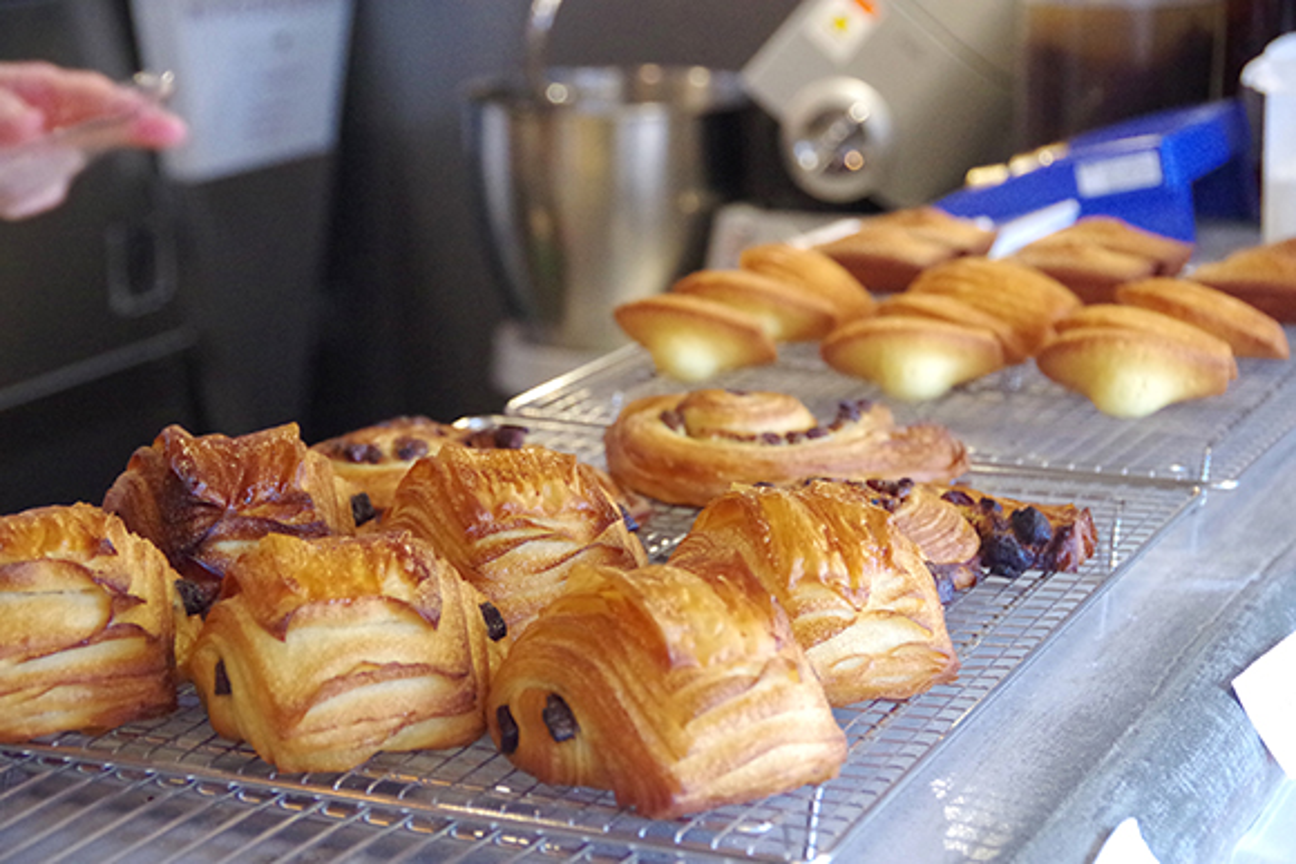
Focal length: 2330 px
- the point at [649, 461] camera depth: 85.7cm.
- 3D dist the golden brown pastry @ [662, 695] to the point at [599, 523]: 10.2cm.
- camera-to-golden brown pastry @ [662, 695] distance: 63.5cm.
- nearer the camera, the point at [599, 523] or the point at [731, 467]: The point at [599, 523].
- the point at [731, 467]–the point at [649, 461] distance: 3.3cm.
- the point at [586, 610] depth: 65.8cm.
